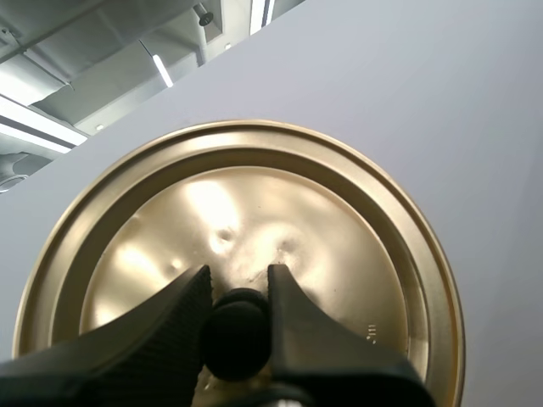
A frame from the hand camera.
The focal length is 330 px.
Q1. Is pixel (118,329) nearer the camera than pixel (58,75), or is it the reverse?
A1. pixel (118,329)

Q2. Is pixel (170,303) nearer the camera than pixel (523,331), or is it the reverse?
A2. pixel (170,303)

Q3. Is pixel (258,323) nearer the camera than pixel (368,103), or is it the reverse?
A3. pixel (258,323)

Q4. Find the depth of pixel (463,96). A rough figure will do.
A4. 447 millimetres

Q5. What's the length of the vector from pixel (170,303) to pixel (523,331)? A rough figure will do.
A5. 549 millimetres

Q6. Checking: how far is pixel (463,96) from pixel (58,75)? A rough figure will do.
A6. 2317 millimetres

